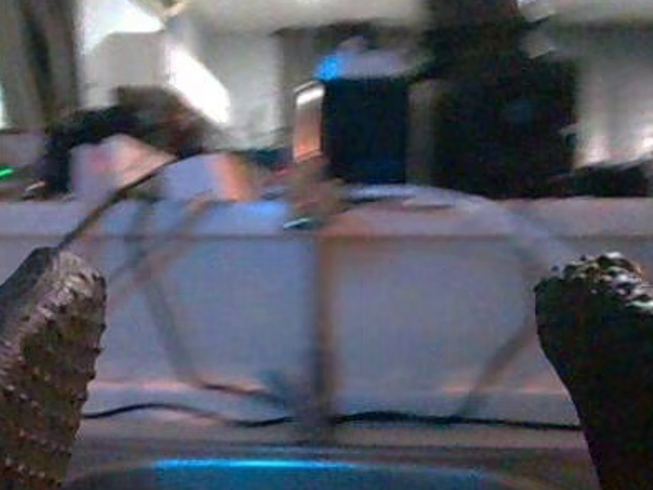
Need the farther of the spot at (623,290) and the spot at (204,240) from the camera. -> The spot at (204,240) is the farther one.
What depth does the camera see the spot at (335,207) at? -> It's 17.0 inches away.
the camera and the spot at (473,456) less than 32 inches apart? True or false? -> True
What distance separates the spot at (574,81) from the camera? -> Somewhere near 27.1 inches.
In three-dimensional space, how far apart are the spot at (574,81) and the spot at (441,437)? -> Best guess: 14.9 inches.
